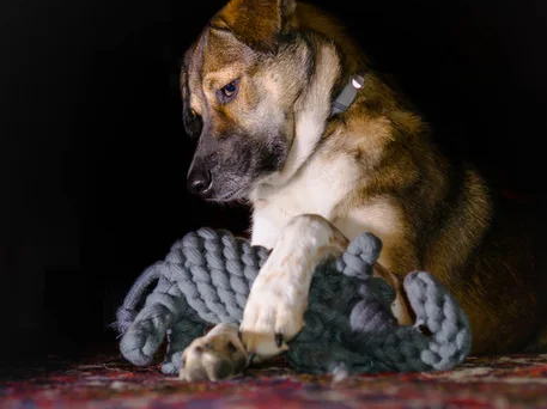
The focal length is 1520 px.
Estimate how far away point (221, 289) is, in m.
1.32
